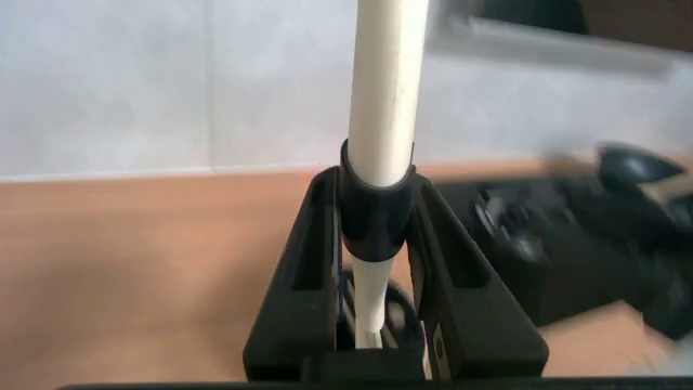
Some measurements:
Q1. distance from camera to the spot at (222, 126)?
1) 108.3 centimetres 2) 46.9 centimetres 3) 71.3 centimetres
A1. 3)

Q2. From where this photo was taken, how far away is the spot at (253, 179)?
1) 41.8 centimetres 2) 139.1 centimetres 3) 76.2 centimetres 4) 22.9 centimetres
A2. 3)

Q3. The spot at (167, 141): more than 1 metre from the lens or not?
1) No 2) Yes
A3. 1)

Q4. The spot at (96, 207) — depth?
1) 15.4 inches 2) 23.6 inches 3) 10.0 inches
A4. 2)

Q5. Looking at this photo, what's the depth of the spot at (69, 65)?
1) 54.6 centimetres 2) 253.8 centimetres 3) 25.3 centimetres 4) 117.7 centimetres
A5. 1)

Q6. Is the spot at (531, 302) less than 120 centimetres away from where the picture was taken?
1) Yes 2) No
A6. 1)

